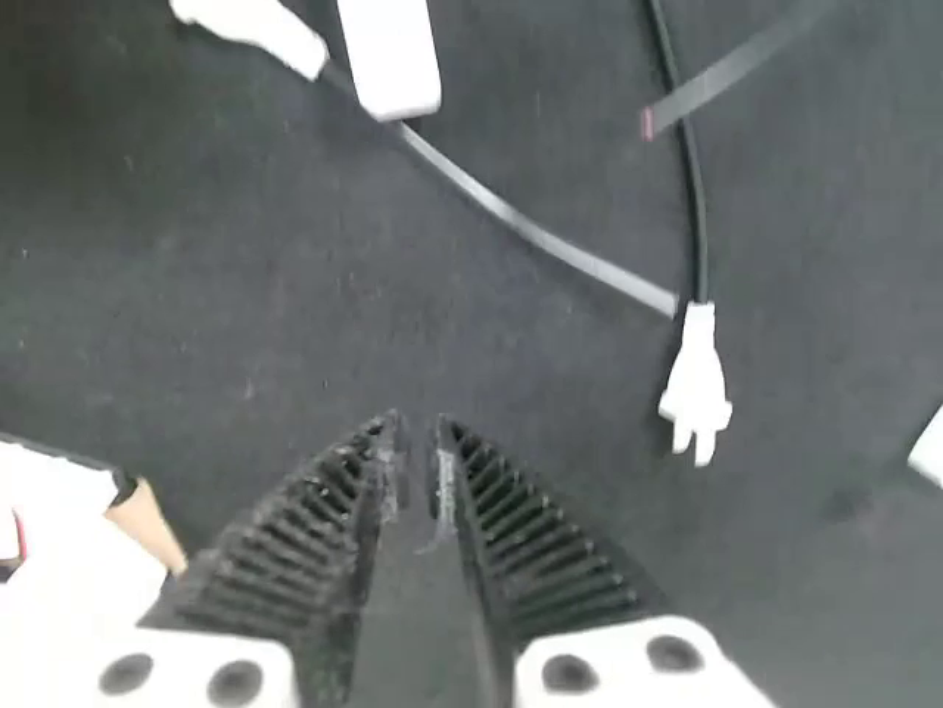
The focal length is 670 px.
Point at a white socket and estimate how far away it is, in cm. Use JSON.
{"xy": [385, 53], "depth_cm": 18.9}
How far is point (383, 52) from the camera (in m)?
0.189
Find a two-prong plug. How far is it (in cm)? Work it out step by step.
Pixel: (696, 393)
Endpoints: (670, 374), (725, 390)
Size in pixels = sqrt((725 - 670)**2 + (390 - 374)**2) = 57 px
Actual size ~ 2.0 cm
Depth = focal length * actual size / size in pixels = 670 * 2.0 / 57 = 23.5 cm
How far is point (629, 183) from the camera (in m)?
0.212
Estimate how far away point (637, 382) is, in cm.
24.3
